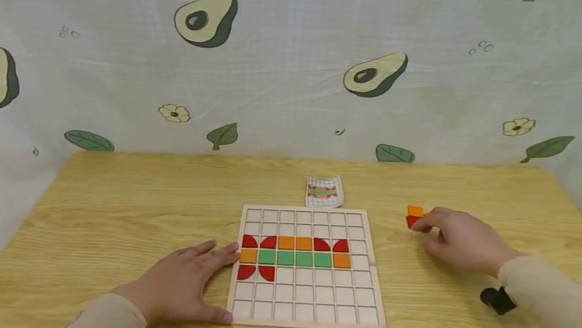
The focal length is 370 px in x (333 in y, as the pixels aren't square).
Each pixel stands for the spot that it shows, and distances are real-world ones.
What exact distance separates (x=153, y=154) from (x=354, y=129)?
0.428 m

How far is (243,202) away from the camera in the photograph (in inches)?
27.50

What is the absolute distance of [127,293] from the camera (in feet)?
1.536

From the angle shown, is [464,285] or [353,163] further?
[353,163]

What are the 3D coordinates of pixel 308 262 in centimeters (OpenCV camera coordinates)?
(2.7, 17.2, 61.1)

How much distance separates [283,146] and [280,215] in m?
0.163

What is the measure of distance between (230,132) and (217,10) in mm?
280

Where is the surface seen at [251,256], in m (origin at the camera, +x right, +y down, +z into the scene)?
(-0.064, 0.163, 0.615)

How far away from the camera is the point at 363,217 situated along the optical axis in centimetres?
68.3

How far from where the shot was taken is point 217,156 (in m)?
0.789

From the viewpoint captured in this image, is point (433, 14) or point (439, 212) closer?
point (433, 14)

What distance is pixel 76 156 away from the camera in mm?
793

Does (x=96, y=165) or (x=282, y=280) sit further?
(x=96, y=165)

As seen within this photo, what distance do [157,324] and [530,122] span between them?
710 millimetres

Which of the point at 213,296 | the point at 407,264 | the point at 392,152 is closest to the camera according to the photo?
the point at 213,296

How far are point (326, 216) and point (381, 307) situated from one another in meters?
0.183

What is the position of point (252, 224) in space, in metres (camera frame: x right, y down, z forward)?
(-0.069, 0.116, 0.665)

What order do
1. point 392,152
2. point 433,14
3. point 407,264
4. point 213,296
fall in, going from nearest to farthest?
point 433,14 < point 213,296 < point 407,264 < point 392,152

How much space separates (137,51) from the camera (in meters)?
0.553

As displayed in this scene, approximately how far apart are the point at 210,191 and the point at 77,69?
1.088ft

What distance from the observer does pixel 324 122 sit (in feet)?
2.284

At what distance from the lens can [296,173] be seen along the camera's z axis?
761 mm

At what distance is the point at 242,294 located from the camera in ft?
1.873
